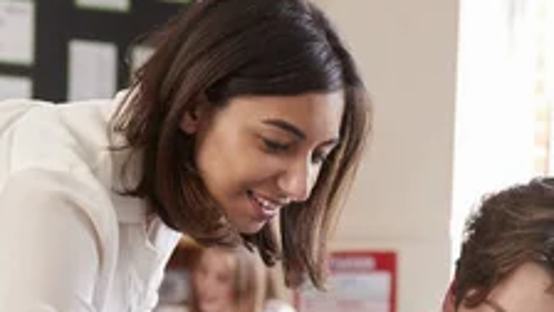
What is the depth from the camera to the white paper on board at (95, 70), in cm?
567.6
